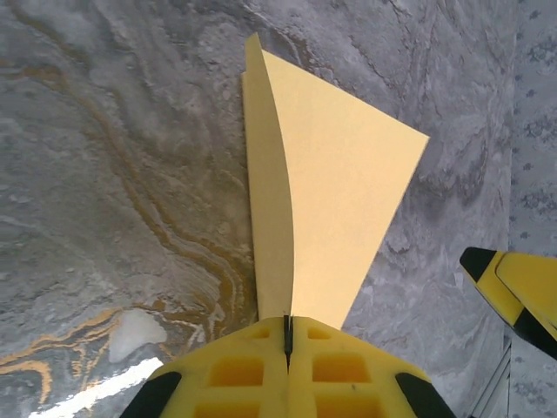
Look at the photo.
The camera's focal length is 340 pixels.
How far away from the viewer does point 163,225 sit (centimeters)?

I'd say 13.1 centimeters.

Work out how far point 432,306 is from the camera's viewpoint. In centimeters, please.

It's about 33.3 centimeters away.

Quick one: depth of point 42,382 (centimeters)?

That's 10.6 centimeters.

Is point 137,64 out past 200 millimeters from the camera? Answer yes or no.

no

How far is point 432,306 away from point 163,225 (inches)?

Close to 11.5 inches.

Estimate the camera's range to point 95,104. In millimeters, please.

Maybe 111 millimeters.

